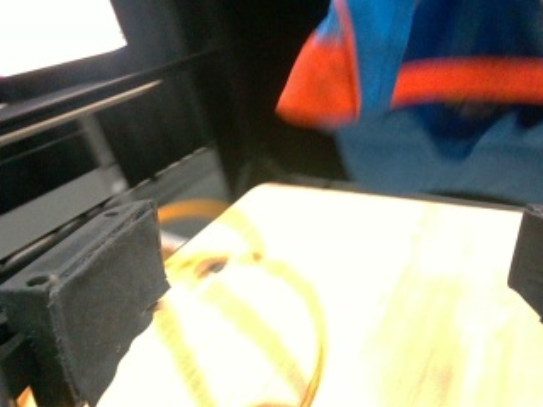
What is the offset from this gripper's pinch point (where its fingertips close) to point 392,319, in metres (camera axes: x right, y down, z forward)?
(0.118, 0.124, 0.294)

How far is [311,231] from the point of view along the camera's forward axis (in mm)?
592

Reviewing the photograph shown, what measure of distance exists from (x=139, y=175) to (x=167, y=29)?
1.224m

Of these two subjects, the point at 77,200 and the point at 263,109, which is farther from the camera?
the point at 77,200

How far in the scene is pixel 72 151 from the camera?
1.849 meters

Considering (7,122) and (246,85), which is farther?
(246,85)

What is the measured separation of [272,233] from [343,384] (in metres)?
0.298

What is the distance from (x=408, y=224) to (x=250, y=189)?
1.254 meters

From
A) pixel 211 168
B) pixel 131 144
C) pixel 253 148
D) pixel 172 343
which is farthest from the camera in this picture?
pixel 211 168

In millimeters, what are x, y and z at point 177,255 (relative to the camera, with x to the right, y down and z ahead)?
(-153, 85, 620)

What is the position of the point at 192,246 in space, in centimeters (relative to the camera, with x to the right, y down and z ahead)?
(-13.0, 7.2, 63.0)

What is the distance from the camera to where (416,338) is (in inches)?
14.87

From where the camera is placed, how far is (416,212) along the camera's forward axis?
57.3cm

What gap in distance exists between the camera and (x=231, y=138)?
1634mm

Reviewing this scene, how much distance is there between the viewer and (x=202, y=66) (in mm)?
1459

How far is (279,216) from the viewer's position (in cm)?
65.6

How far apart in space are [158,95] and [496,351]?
2394 millimetres

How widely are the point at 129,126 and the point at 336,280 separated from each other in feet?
6.972

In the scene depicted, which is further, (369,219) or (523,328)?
(369,219)

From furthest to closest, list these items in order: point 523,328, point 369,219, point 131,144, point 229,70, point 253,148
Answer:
1. point 131,144
2. point 253,148
3. point 229,70
4. point 369,219
5. point 523,328

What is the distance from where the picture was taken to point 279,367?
389 millimetres

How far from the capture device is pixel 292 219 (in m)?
0.635

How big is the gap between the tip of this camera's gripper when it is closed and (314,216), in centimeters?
52.1

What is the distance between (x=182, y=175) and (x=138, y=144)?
1.117ft

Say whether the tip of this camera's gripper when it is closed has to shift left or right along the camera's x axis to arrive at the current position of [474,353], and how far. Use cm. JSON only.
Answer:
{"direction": "right", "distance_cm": 18.1}

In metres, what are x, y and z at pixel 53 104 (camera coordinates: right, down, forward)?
(-0.640, -0.293, 1.138)

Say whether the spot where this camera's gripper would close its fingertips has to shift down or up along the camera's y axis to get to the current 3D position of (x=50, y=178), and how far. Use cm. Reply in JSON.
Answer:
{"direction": "up", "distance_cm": 12.3}
